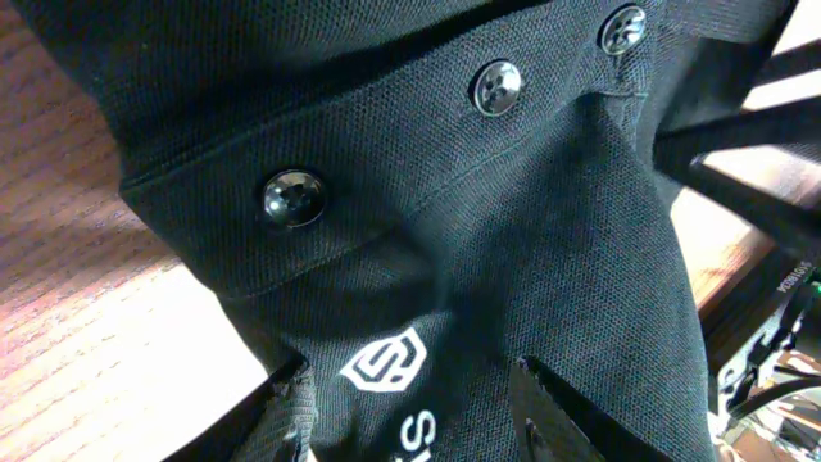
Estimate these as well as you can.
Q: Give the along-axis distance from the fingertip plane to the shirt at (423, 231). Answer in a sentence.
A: The shirt at (423, 231) lies ahead of the gripper tips, along the gripper axis, by 1.1 centimeters.
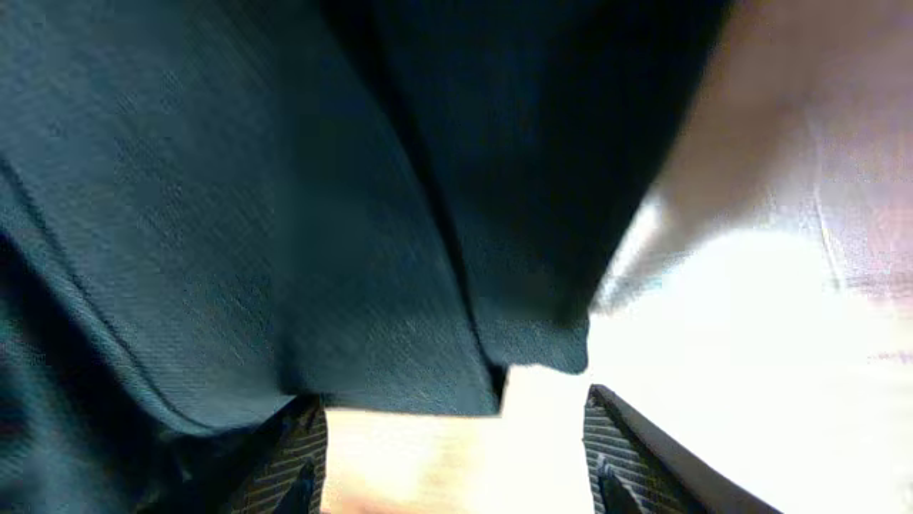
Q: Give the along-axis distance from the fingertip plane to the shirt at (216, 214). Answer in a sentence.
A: The shirt at (216, 214) lies ahead of the gripper tips, along the gripper axis, by 0.8 centimeters.
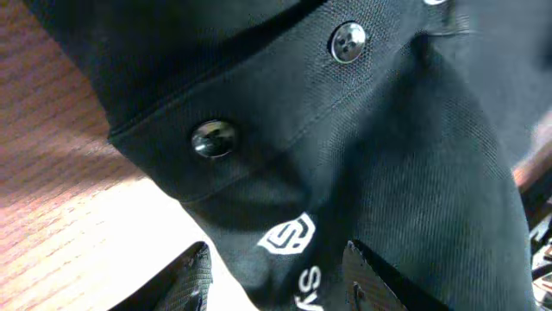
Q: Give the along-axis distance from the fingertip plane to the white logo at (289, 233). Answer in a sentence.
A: The white logo at (289, 233) lies ahead of the gripper tips, along the gripper axis, by 0.8 centimeters.
